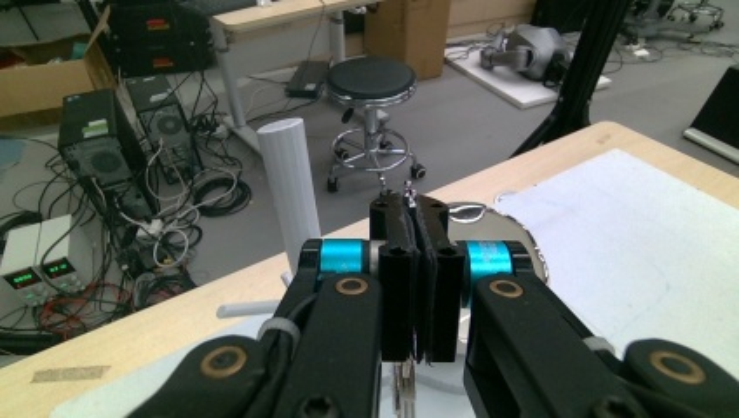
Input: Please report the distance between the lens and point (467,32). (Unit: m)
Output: Approximately 2.880 m
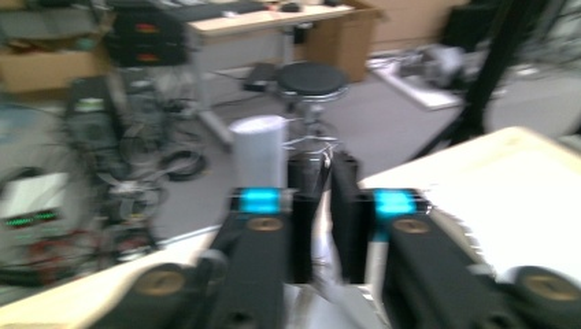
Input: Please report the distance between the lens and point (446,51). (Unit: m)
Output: Approximately 2.054 m
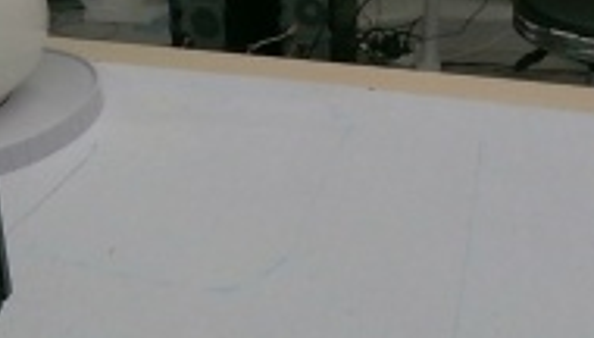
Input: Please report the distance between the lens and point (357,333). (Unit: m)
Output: Approximately 0.251 m
